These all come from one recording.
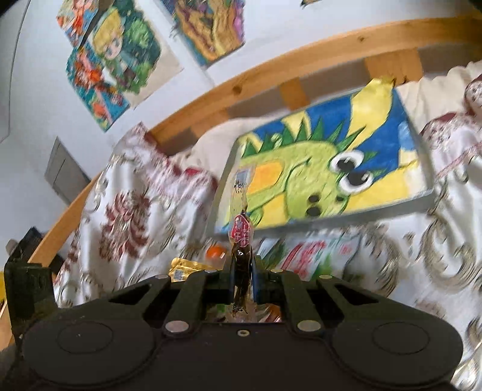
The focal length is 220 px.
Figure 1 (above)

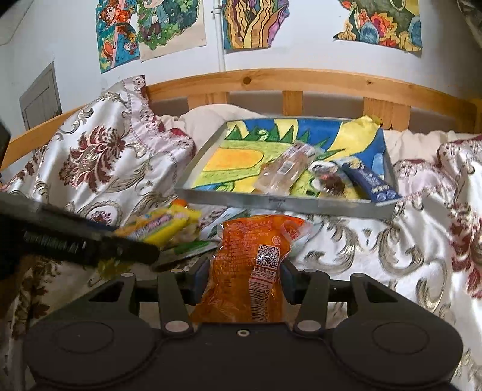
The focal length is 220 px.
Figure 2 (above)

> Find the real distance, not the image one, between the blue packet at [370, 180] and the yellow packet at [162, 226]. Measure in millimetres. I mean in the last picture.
Approximately 267 mm.
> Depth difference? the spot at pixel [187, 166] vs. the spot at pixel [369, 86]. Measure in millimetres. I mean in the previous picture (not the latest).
Approximately 192 mm.
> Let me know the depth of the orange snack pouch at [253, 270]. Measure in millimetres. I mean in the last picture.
Approximately 126 mm.
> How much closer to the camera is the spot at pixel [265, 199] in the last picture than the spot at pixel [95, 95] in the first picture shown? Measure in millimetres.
323 mm.
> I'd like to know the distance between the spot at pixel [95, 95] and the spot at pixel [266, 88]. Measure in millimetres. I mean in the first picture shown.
Approximately 669 mm.
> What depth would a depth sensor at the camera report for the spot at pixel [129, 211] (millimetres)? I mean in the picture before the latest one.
Approximately 445 mm.
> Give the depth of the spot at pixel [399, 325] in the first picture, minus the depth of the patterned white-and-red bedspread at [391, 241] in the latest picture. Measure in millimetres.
-186 mm.
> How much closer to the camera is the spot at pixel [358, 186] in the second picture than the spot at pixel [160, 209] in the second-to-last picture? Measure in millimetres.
197 mm.
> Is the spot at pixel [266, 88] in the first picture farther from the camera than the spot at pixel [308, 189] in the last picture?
Yes.
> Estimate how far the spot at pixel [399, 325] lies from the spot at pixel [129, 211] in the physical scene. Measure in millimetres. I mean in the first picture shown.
Approximately 494 mm.
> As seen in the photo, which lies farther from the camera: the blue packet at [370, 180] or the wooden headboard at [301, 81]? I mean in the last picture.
The wooden headboard.
